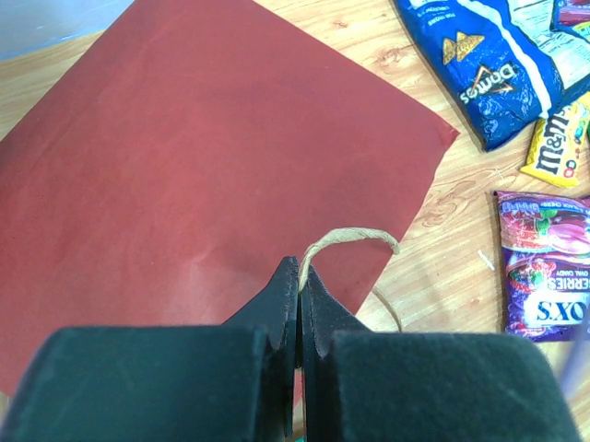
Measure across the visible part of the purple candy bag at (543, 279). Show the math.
True span ≈ 15.7 cm
Edge pixels: (543, 194), (543, 341)
Apparent span = 341 - 194 = 147 px
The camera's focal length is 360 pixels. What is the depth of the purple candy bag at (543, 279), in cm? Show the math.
Depth = focal length × true span / apparent span = 360 × 15.7 / 147 = 38.4 cm
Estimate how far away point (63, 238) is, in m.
0.354
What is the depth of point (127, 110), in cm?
38.0
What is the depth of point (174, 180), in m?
0.372
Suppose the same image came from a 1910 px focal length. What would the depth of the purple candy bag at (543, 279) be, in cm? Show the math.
Depth = focal length × true span / apparent span = 1910 × 15.7 / 147 = 204.0 cm
